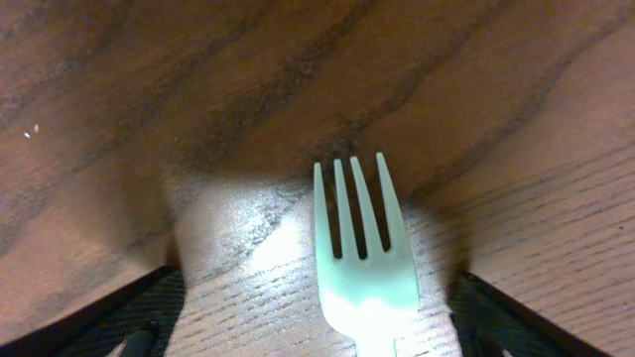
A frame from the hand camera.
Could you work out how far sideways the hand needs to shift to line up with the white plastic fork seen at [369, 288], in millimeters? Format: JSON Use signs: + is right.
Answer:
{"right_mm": 14}
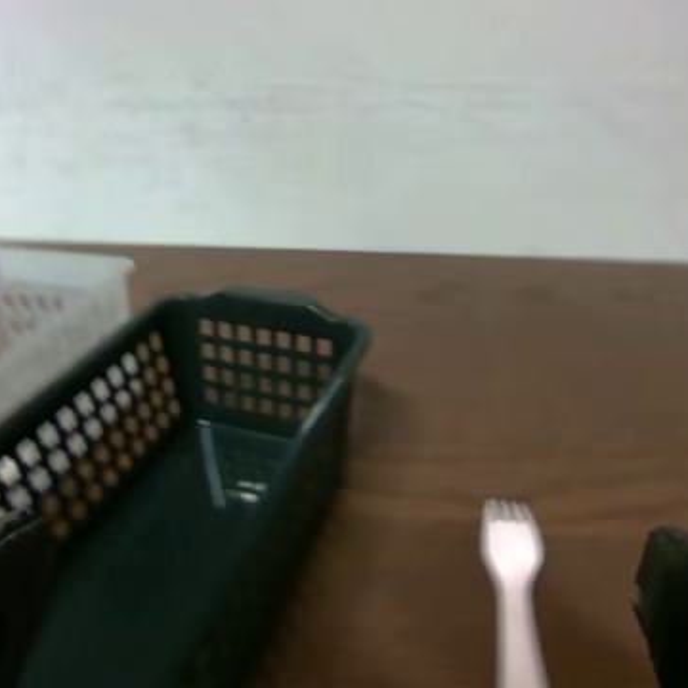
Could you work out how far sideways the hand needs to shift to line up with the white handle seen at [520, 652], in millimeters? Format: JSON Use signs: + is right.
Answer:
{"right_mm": 73}
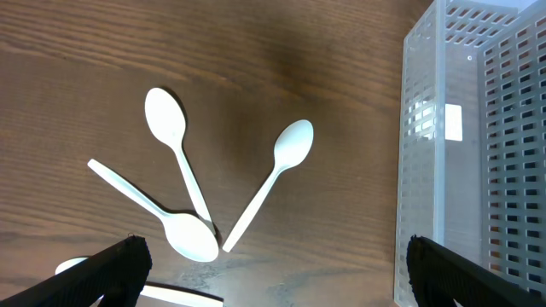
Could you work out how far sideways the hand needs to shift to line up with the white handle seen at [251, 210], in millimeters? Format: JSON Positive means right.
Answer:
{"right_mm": -25}
